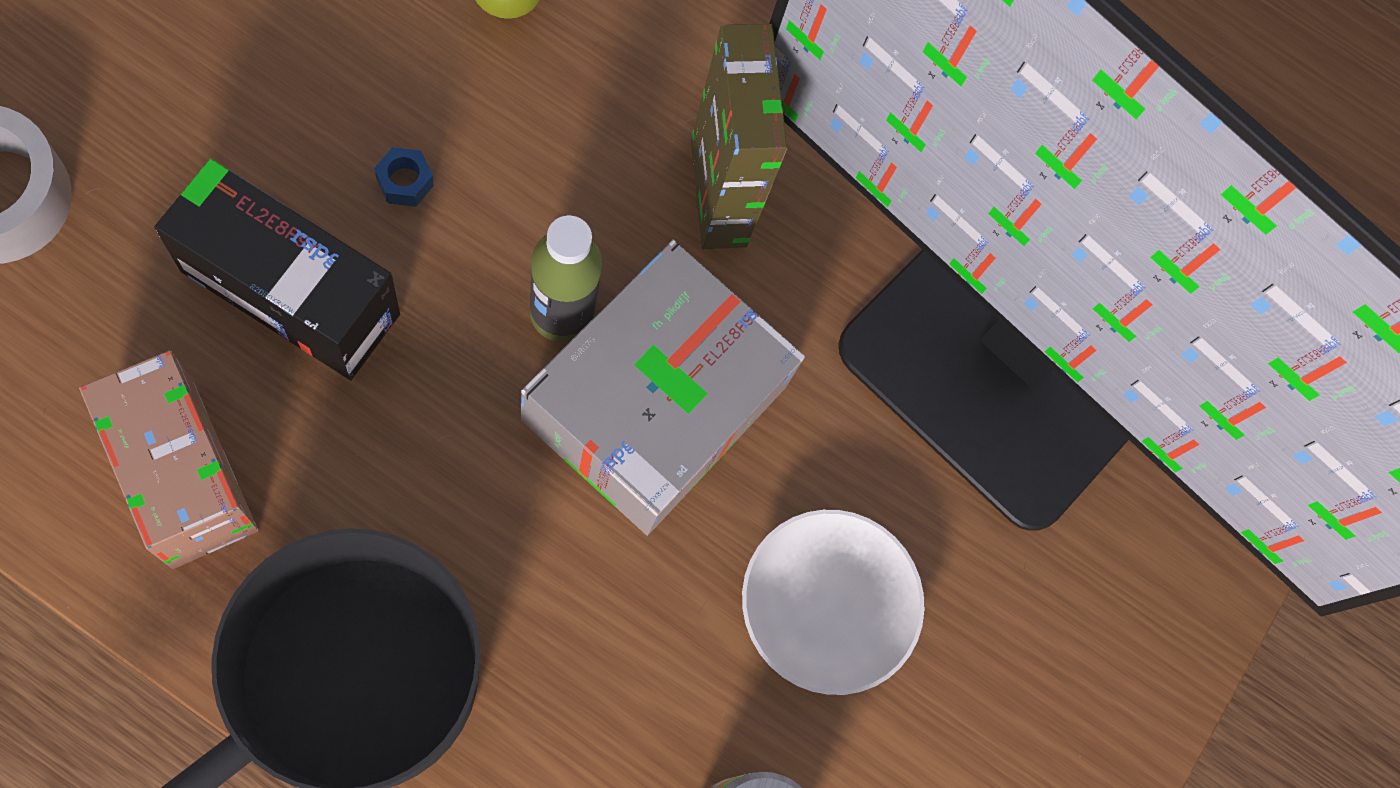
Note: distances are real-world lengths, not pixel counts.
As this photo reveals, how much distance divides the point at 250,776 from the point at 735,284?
0.880 m

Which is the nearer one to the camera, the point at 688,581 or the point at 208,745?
the point at 688,581

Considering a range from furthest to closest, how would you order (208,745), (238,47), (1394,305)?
(208,745) → (238,47) → (1394,305)

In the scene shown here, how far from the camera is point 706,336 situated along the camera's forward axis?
106.8 centimetres

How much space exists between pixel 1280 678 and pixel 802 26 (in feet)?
3.949

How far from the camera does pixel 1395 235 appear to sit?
125.6 cm

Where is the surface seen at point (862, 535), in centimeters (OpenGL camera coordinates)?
(12.0, -10.5, -110.5)

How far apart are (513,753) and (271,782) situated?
2.358ft

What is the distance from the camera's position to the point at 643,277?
1.075 m

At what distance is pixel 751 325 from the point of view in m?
1.075

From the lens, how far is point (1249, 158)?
0.781 m

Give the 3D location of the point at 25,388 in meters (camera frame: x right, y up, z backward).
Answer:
(-0.489, 0.004, -1.081)

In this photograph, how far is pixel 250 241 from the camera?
1.039m

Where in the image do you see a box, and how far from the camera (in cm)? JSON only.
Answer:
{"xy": [658, 386], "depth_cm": 105.3}

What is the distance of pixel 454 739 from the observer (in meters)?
1.027

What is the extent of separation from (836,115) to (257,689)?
57.3 cm

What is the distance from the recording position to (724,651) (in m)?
1.090

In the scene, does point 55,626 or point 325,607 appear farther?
point 55,626
